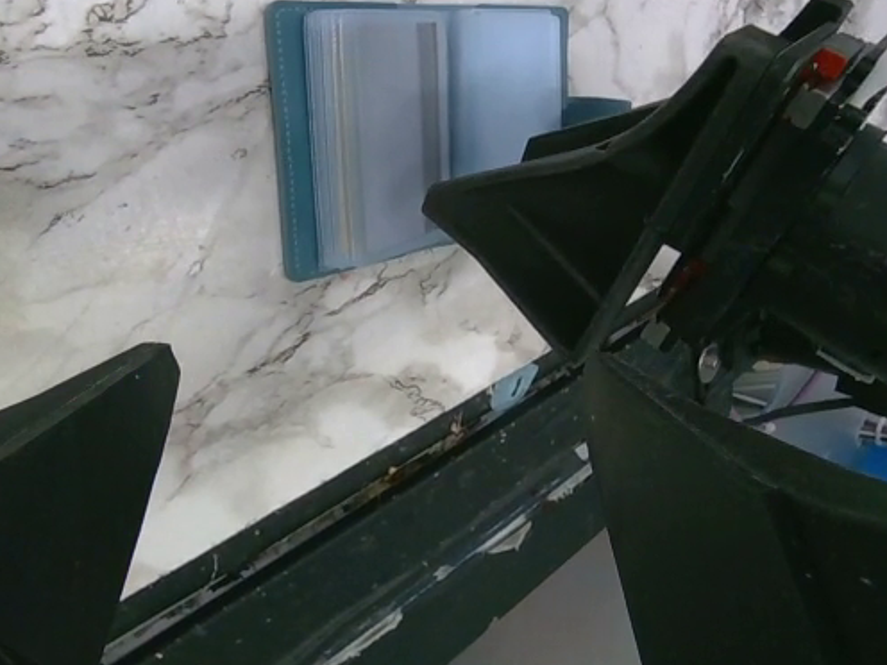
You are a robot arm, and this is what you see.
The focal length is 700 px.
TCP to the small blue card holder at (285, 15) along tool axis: 15 centimeters
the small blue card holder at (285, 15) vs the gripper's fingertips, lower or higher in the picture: higher
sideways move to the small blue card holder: 3 centimeters to the left
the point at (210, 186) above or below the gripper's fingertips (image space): above
